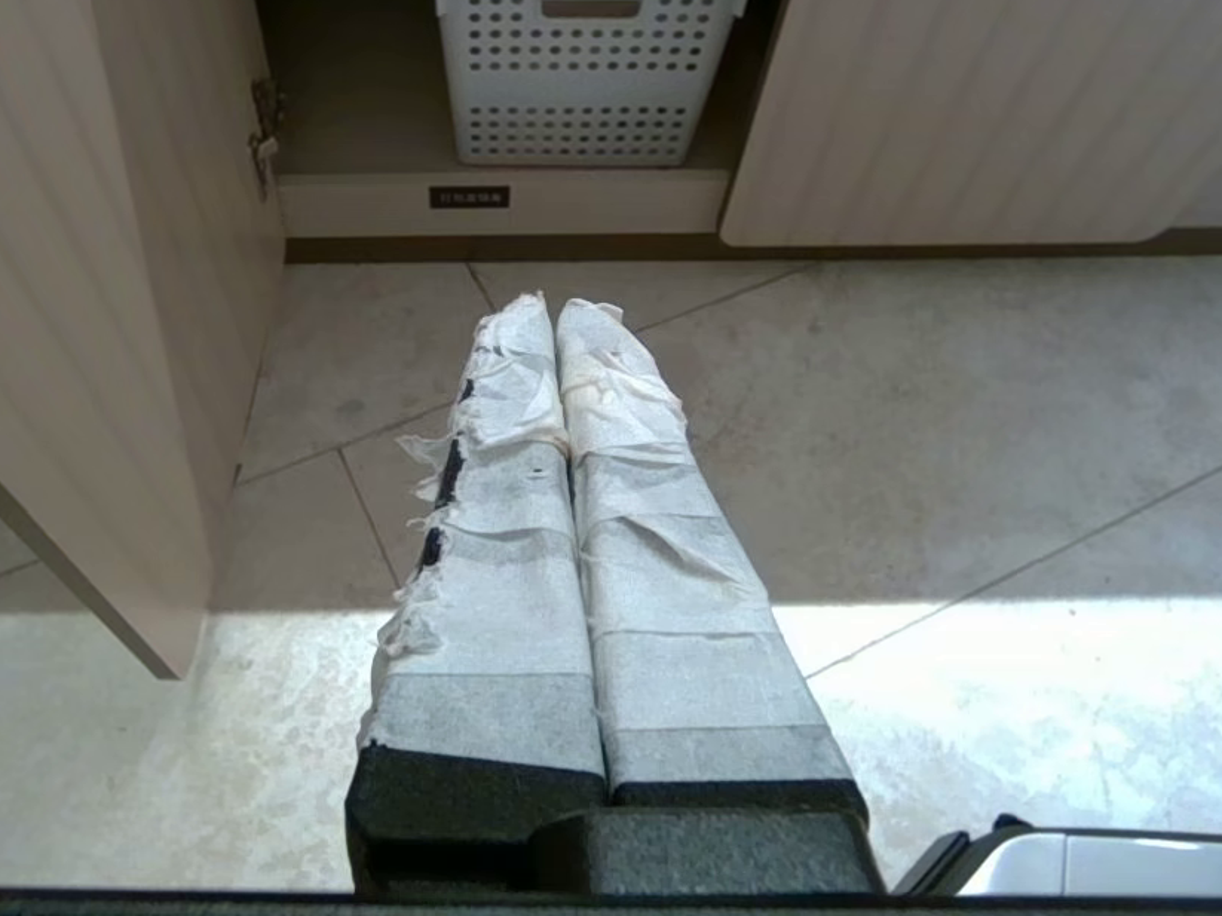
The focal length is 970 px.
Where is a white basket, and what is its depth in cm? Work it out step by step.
Pixel: (579, 89)
Endpoints: (446, 58), (743, 10)
Apparent span = √((743 − 446)² + (58 − 10)²) = 301 px
Real span ≈ 24.1 cm
Depth = focal length × real span ÷ apparent span = 970 × 24.1 ÷ 301 = 77.7 cm
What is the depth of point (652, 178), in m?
0.854
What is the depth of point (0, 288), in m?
0.391
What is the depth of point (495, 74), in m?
0.815
